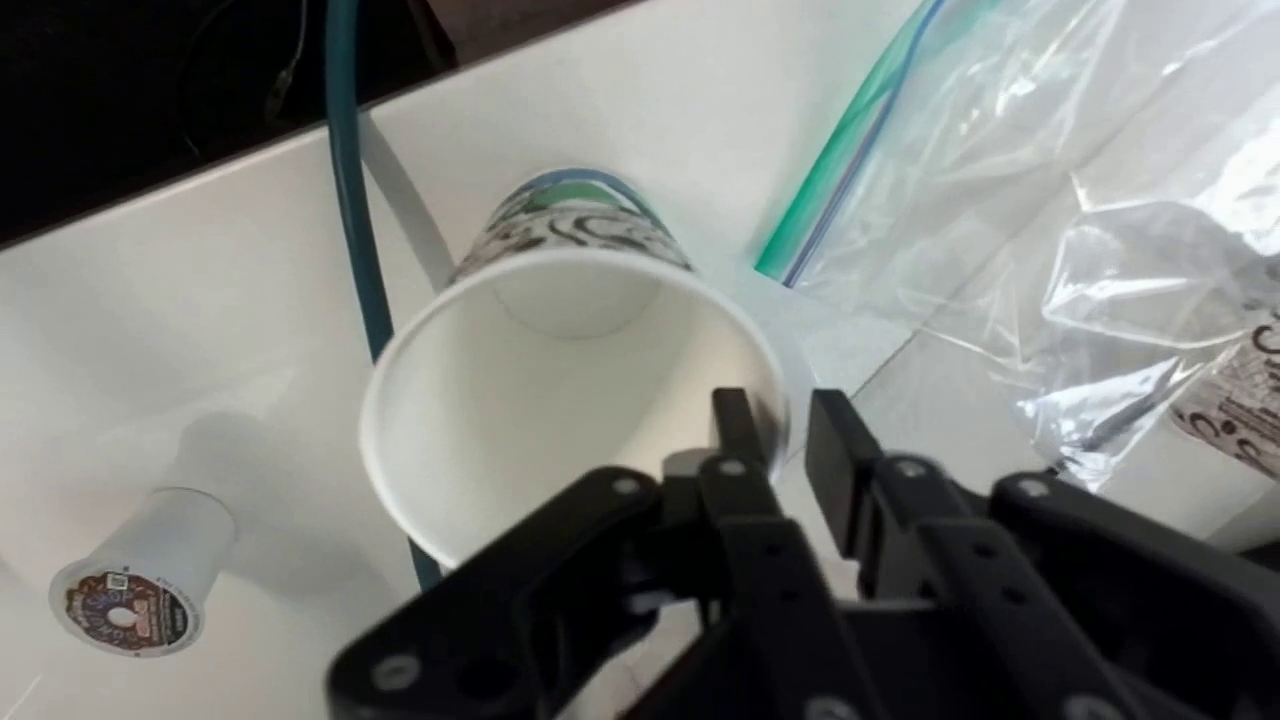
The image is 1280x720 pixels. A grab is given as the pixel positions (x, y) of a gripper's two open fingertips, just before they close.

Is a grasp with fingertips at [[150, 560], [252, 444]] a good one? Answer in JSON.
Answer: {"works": false, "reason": "finger_hits_object"}

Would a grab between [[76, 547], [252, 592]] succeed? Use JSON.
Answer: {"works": true}

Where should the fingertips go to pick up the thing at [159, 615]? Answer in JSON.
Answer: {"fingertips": [[71, 512], [254, 598]]}

